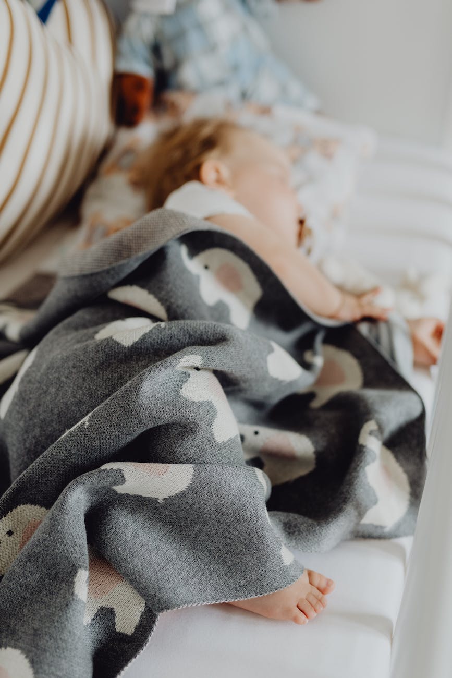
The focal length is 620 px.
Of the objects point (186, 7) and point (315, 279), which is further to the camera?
point (186, 7)

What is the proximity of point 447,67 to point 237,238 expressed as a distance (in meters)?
0.74

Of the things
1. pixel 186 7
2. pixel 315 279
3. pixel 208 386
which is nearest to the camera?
pixel 208 386

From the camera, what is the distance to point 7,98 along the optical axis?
2.81 ft

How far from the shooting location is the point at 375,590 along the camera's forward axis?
58 cm

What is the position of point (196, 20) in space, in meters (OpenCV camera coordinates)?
(-0.05, -0.59, 1.15)

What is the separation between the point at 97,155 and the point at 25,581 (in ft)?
2.70

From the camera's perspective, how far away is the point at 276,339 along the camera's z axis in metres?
0.81

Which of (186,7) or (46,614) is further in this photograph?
(186,7)

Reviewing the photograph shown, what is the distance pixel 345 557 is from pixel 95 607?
24cm

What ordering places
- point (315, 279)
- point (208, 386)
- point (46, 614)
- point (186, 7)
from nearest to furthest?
1. point (46, 614)
2. point (208, 386)
3. point (315, 279)
4. point (186, 7)

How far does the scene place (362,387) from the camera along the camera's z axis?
0.78 metres

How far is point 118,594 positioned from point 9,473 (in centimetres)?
22

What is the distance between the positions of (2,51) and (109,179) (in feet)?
0.97

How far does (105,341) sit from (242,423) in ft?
0.57

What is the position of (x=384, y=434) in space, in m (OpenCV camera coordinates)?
(0.17, 0.11, 0.68)

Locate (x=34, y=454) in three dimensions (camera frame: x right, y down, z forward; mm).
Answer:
(-191, 115, 620)

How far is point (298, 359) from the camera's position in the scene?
2.65 ft

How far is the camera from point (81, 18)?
3.53 feet

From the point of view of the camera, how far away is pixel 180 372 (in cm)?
58

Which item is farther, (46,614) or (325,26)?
(325,26)

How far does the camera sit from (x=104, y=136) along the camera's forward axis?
113 cm

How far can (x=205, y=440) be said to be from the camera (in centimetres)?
57
